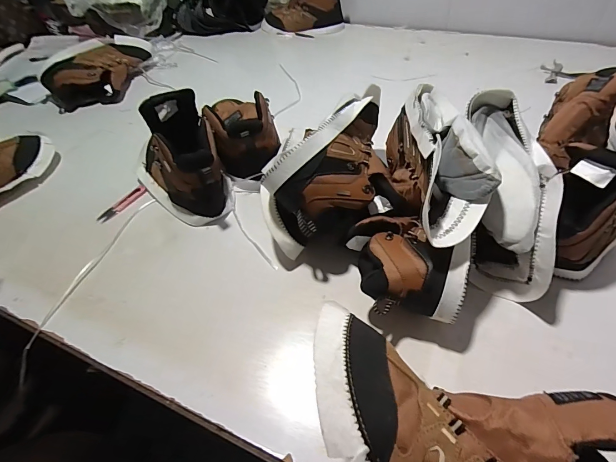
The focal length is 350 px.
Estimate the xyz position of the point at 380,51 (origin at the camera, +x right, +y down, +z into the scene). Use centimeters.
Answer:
(21.6, -52.9, 102.4)

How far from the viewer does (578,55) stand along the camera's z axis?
0.911 m

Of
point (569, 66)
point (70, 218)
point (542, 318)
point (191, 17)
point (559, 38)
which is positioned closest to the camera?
point (542, 318)

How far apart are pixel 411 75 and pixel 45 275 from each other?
96.0 centimetres

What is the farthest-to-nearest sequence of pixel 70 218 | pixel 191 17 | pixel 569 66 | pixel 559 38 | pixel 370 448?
pixel 191 17, pixel 559 38, pixel 569 66, pixel 70 218, pixel 370 448

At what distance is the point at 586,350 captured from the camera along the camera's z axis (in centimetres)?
41.7

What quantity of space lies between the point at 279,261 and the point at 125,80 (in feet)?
2.614

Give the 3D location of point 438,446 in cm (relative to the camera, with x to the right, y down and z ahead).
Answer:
(9.3, 15.3, 24.3)

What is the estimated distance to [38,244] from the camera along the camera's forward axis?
2.306 ft

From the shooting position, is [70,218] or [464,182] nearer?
[464,182]

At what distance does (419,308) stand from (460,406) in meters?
0.155

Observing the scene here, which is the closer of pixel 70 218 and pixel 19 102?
pixel 70 218

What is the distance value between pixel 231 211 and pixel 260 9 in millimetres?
944

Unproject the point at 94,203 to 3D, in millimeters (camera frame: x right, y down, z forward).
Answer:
(-487, -63, 820)

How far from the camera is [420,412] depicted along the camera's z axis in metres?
0.256

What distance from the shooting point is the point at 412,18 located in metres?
1.130

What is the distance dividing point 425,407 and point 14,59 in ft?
5.171

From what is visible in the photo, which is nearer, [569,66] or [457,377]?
[457,377]

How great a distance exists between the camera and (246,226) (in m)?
0.614

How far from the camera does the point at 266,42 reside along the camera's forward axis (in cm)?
118.8

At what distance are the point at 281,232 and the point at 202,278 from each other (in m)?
0.159

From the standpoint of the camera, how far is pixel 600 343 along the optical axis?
1.381ft

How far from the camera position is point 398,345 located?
1.438 ft
